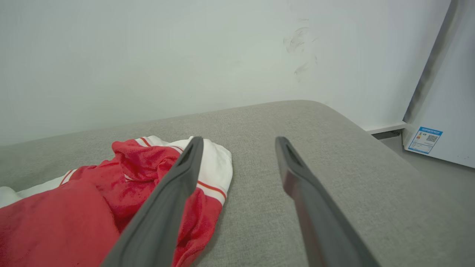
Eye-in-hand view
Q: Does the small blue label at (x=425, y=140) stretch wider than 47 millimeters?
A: Yes
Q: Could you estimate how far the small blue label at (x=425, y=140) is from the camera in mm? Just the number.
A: 640
